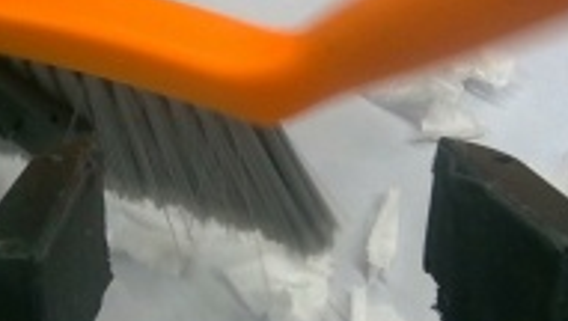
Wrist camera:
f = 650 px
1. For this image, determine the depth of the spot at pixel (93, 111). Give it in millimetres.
195 mm
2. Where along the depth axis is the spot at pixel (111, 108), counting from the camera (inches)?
7.7 in
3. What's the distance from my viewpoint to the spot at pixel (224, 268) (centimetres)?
25.6 cm
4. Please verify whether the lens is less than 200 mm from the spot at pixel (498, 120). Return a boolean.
false
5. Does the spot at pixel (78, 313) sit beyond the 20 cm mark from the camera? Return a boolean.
false
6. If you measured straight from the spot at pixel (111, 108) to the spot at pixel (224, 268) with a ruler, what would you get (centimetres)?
8.9 cm
